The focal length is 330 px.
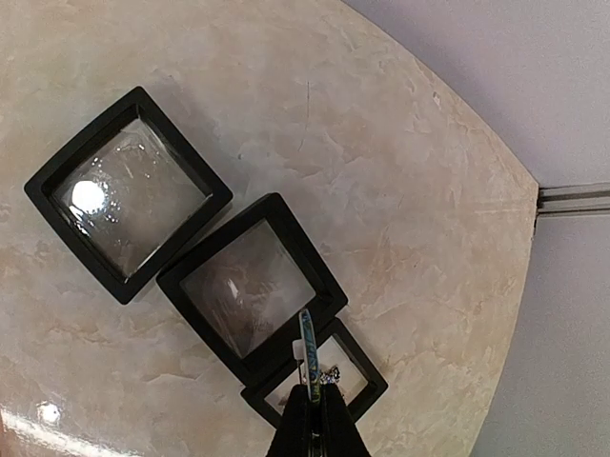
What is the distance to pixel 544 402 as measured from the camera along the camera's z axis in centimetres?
26.2

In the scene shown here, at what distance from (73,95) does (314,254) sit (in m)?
0.15

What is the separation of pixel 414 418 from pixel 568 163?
1.033ft

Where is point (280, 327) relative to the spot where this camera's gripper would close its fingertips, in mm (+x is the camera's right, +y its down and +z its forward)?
(-16, 0, 75)

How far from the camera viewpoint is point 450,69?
0.24 meters

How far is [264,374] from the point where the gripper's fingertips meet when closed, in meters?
0.06

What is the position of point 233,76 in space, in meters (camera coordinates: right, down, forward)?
(-0.041, -0.084, 0.161)

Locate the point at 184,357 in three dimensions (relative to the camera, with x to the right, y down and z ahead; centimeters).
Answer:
(-6.2, 6.4, 14.6)

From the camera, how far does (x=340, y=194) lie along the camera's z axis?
19.0 cm

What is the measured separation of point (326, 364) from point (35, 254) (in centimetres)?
16.9

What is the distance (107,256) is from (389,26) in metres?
0.25

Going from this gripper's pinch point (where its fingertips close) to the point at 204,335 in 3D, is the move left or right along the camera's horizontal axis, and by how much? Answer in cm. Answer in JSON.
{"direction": "left", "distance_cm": 4.7}

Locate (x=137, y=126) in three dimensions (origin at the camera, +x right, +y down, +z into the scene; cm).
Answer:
(-8.2, -5.0, 13.8)

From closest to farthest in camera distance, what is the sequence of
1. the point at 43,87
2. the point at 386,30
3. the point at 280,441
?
1. the point at 280,441
2. the point at 43,87
3. the point at 386,30

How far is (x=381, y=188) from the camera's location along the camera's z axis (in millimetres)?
204

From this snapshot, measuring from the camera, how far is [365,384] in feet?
0.64

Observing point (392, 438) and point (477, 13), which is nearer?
point (477, 13)

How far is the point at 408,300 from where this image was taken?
0.21 metres

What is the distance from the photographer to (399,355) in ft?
0.69

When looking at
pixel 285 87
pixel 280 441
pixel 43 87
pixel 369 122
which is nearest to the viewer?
pixel 280 441

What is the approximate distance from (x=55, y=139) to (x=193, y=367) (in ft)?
0.44

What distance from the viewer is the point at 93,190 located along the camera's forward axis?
12.8cm

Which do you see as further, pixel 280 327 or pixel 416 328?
pixel 416 328

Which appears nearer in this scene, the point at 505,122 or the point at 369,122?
the point at 369,122

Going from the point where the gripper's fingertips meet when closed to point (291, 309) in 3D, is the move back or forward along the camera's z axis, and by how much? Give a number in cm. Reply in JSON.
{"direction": "forward", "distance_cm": 7.9}

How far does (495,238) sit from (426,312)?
0.11m

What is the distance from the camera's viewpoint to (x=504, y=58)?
204 mm
